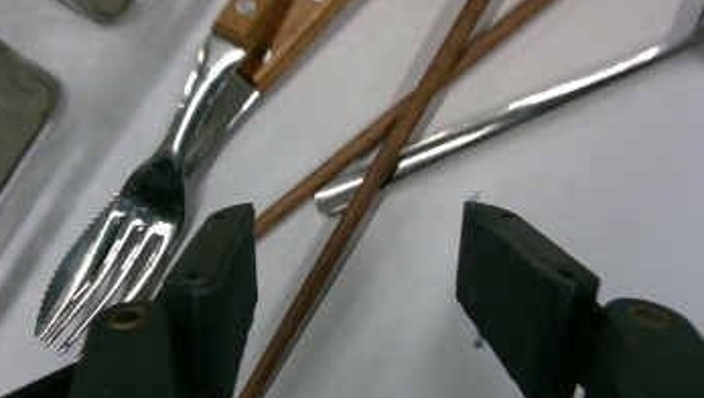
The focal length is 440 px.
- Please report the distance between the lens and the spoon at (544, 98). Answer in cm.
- Looks like 14.8 cm.
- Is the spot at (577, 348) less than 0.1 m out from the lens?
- Yes.
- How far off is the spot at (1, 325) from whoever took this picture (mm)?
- 137 mm or so.
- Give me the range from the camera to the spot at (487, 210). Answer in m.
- 0.097 m or so.
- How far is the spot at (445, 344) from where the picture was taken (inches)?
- It's 5.4 in away.
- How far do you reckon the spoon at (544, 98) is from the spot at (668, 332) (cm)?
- approx 10.0 cm
